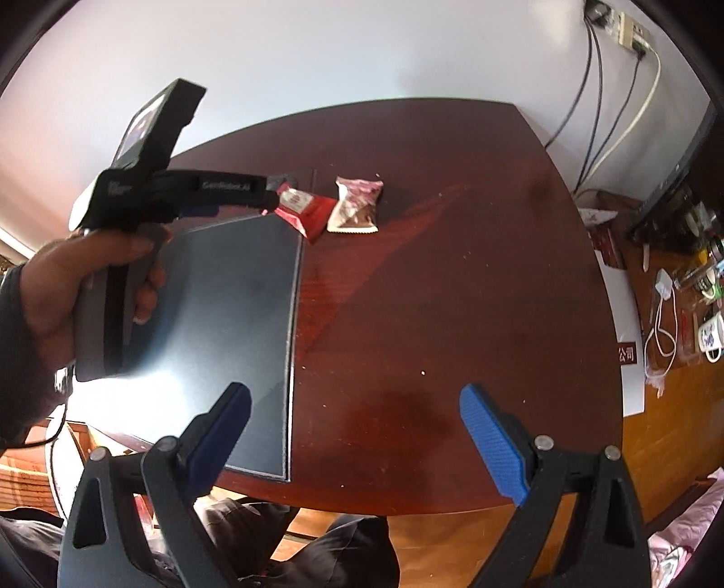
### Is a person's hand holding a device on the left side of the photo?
Yes

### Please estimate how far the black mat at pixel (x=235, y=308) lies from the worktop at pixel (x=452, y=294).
22.9 cm.

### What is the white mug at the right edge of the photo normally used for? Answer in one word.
Drinking

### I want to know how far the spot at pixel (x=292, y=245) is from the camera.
30.6 cm.

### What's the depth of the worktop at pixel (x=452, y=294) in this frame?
25.4 cm.

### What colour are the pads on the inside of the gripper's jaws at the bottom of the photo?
Blue

